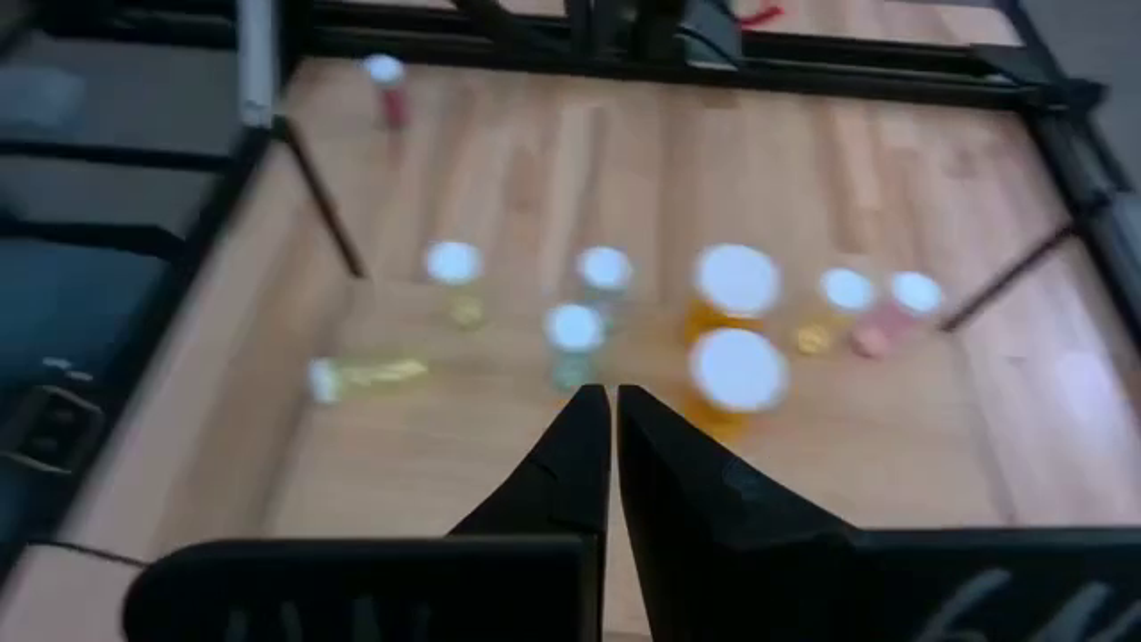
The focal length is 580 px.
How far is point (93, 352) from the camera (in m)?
0.406
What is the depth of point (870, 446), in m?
0.338
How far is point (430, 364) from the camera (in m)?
0.361
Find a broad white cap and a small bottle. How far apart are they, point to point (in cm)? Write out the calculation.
Broad white cap: pixel (738, 368), depth ≈ 28.9 cm
Small bottle: pixel (576, 332), depth ≈ 30.4 cm
Difference in the image plane ≈ 8.2 cm
Depth difference = 30.4 − 28.9 = 1.5 cm
Straight-line distance = √(difference in the image plane² + depth difference²) = √(8.2² + 1.5²) = 8.3 cm
